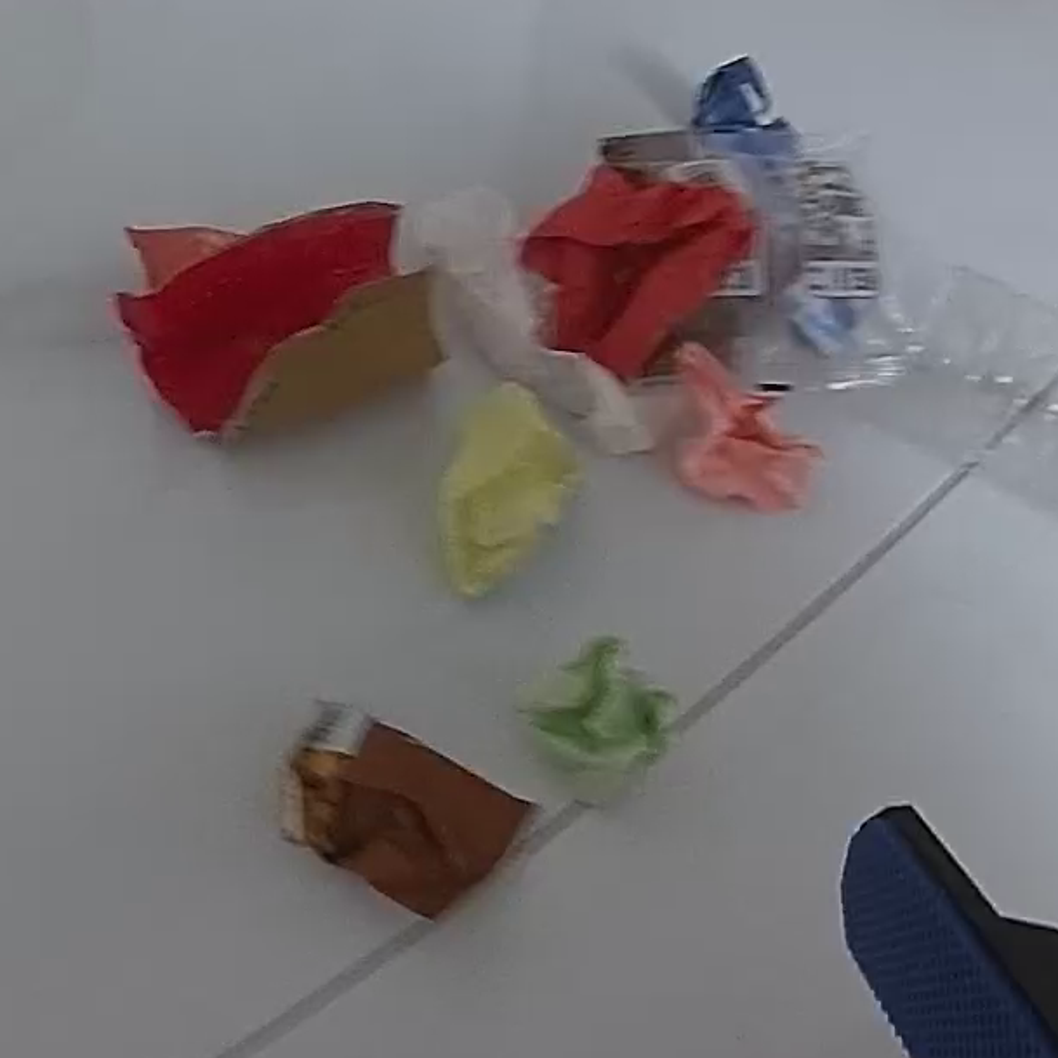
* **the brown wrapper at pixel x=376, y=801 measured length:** 0.061 m
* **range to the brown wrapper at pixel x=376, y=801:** 0.268 m
